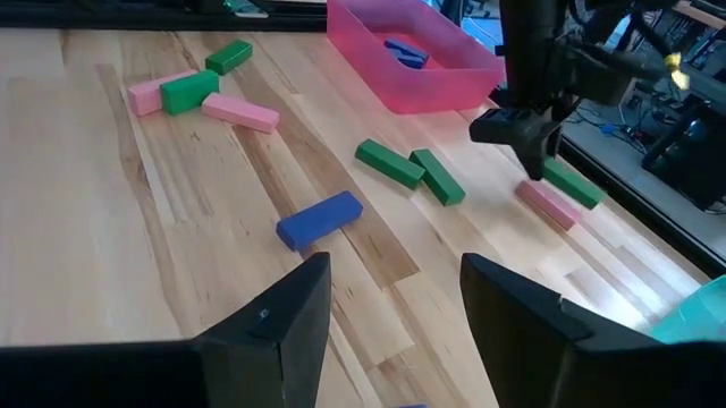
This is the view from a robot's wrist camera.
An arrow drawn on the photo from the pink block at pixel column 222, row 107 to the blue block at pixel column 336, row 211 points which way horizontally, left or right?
right
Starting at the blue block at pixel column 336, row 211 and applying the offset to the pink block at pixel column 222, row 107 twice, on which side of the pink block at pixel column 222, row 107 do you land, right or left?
left
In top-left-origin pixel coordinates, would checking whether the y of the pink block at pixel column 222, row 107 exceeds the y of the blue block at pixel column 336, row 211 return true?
no
